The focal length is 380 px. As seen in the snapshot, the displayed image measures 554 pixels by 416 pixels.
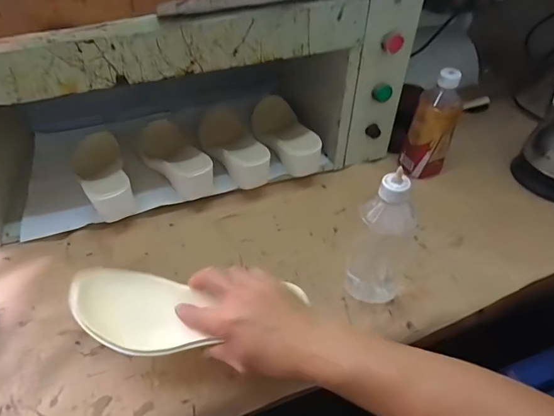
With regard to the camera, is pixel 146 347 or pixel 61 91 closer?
pixel 146 347

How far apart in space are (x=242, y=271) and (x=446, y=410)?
21.4 centimetres

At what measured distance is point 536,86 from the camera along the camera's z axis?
2.846ft

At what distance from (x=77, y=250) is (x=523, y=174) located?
28.63 inches

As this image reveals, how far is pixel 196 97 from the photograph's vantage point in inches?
39.32

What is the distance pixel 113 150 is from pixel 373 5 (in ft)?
1.563

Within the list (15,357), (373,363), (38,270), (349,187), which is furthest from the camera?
(349,187)

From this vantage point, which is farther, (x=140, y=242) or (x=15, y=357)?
(x=140, y=242)

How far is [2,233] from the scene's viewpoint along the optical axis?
568mm

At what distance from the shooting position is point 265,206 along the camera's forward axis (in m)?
0.631

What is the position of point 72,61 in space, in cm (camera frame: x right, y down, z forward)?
(-23.8, -17.1, 43.5)

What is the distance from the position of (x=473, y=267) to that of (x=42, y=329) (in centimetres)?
58.7

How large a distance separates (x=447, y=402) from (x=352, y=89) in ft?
1.452

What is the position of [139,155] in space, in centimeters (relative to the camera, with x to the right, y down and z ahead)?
(-24.7, -9.4, 67.5)

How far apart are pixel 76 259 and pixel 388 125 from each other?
0.539 meters

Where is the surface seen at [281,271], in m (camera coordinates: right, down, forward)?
(0.005, 0.091, 0.551)

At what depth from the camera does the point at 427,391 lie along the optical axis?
0.292 meters

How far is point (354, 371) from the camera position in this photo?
31.4cm

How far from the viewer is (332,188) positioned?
664 mm

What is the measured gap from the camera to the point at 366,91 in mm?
600

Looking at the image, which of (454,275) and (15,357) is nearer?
(15,357)

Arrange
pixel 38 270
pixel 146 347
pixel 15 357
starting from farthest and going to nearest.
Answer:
pixel 38 270, pixel 15 357, pixel 146 347

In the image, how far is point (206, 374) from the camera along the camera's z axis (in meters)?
0.442
